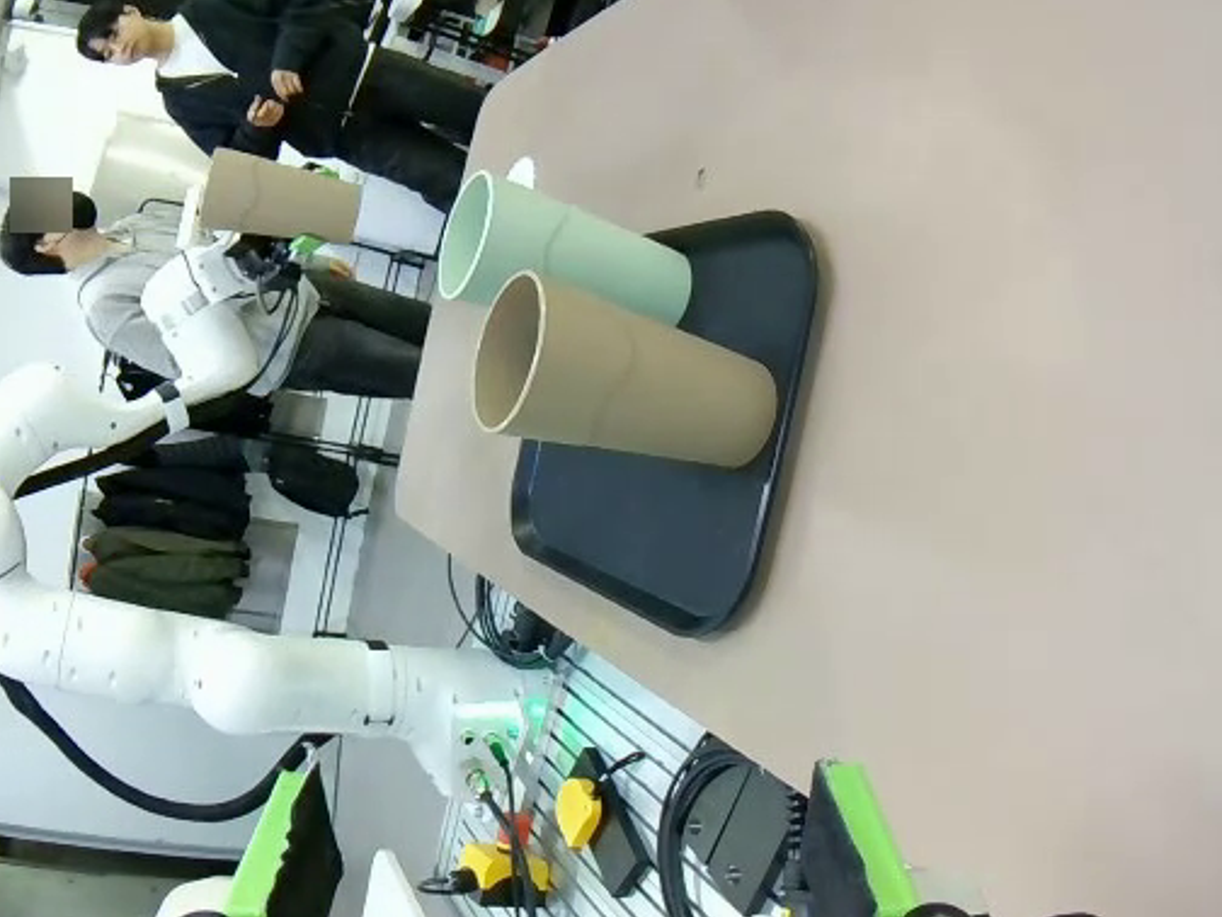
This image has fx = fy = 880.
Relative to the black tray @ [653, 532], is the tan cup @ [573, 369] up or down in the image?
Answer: up
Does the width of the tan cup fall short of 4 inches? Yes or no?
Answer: yes
